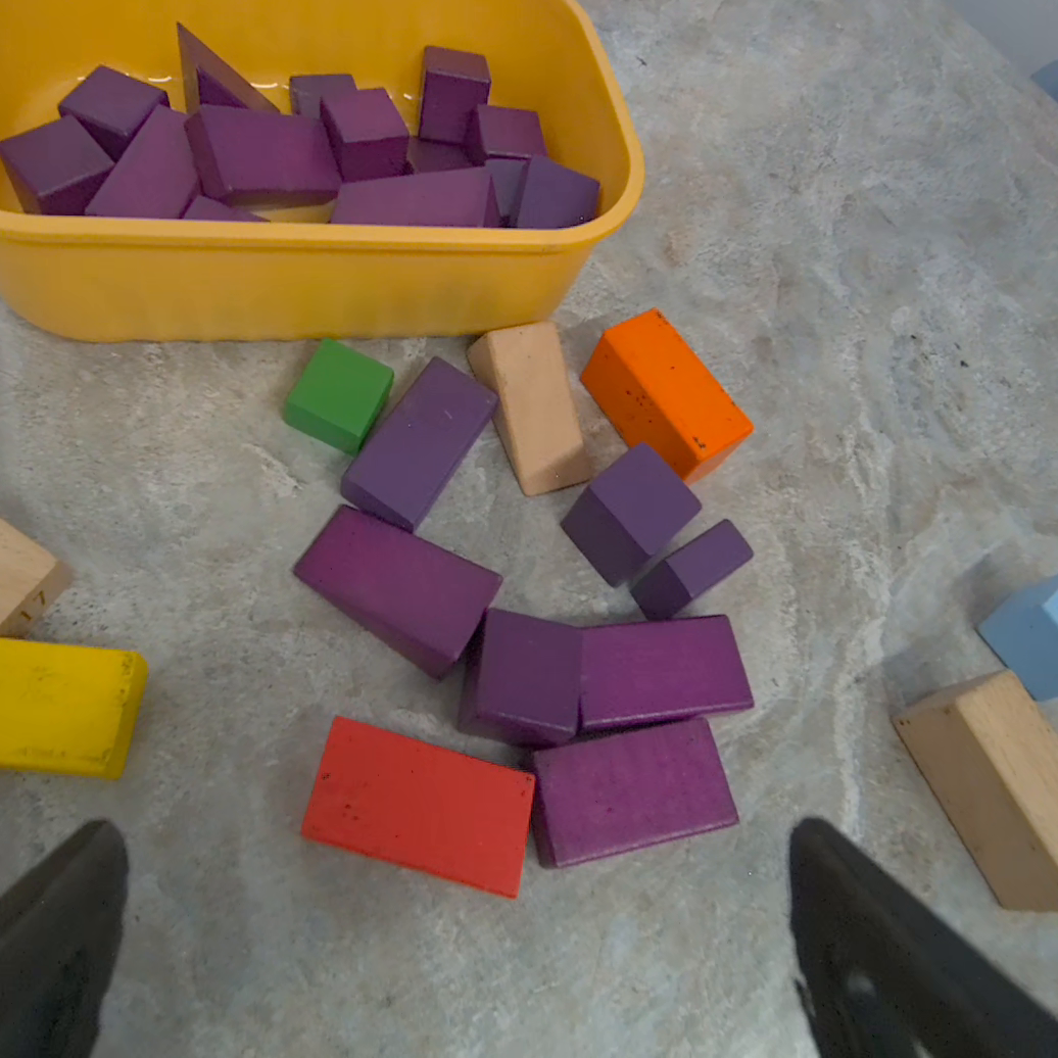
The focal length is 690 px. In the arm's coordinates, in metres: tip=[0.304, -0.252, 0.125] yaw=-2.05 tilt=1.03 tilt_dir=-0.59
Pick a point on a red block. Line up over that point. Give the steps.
Red block: at (416, 804)
Spot straight below the gripper: (391, 872)
Gap right in the picture ≈ 0.005 m
Gap up in the picture ≈ 0.015 m
Picture right, in the arm's axes = (cos(yaw), sin(yaw)) = (cos(-2.05), sin(-2.05)) = (-0.461, -0.887)
Picture up, in the arm's axes = (-sin(yaw), cos(yaw)) = (0.887, -0.461)
Move = gap right × picture right + gap up × picture up = 0.005 × (-0.461, -0.887) + 0.015 × (0.887, -0.461) = (0.011, -0.011) m
New position = tip + move = (0.304, -0.252) + (0.011, -0.011) = (0.315, -0.263) m
Length of the move = √(0.011² + (-0.011)²) = 0.016 m
Lined up before moving (within 0.02 m)? 0.016 < 0.02, so yes
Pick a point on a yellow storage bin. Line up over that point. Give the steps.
Yellow storage bin: at (237, 283)
Spot straight below the gripper: (391, 872)
Gap right in the picture ≈ -0.061 m
Gap up in the picture ≈ 0.153 m
Picture right, in the arm's axes = (cos(yaw), sin(yaw)) = (cos(-2.05), sin(-2.05)) = (-0.461, -0.887)
Picture up, in the arm's axes = (-sin(yaw), cos(yaw)) = (0.887, -0.461)
Move = gap right × picture right + gap up × picture up = -0.061 × (-0.461, -0.887) + 0.153 × (0.887, -0.461) = (0.164, -0.016) m
New position = tip + move = (0.304, -0.252) + (0.164, -0.016) = (0.468, -0.268) m
Length of the move = √(0.164² + (-0.016)²) = 0.165 m
Lined up before moving (within 0.02 m)? 0.165 ≥ 0.02, so no
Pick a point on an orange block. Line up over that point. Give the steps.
Orange block: at (666, 395)
Spot straight below the gripper: (391, 872)
Gap right in the picture ≈ 0.091 m
Gap up in the picture ≈ 0.141 m
Picture right, in the arm's axes = (cos(yaw), sin(yaw)) = (cos(-2.05), sin(-2.05)) = (-0.461, -0.887)
Picture up, in the arm's axes = (-sin(yaw), cos(yaw)) = (0.887, -0.461)
Move = gap right × picture right + gap up × picture up = 0.091 × (-0.461, -0.887) + 0.141 × (0.887, -0.461) = (0.083, -0.146) m
New position = tip + move = (0.304, -0.252) + (0.083, -0.146) = (0.387, -0.398) m
Length of the move = √(0.083² + (-0.146)²) = 0.168 m
Lined up before moving (within 0.02 m)? 0.168 ≥ 0.02, so no
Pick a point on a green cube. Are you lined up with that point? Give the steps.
Green cube: at (339, 395)
Spot straight below the gripper: (391, 872)
Gap right in the picture ≈ -0.026 m
Gap up in the picture ≈ 0.135 m
Picture right, in the arm's axes = (cos(yaw), sin(yaw)) = (cos(-2.05), sin(-2.05)) = (-0.461, -0.887)
Picture up, in the arm's axes = (-sin(yaw), cos(yaw)) = (0.887, -0.461)
Move = gap right × picture right + gap up × picture up = -0.026 × (-0.461, -0.887) + 0.135 × (0.887, -0.461) = (0.132, -0.039) m
New position = tip + move = (0.304, -0.252) + (0.132, -0.039) = (0.436, -0.291) m
Length of the move = √(0.132² + (-0.039)²) = 0.138 m
Lined up (within 0.02 m)? 0.138 ≥ 0.02, so no
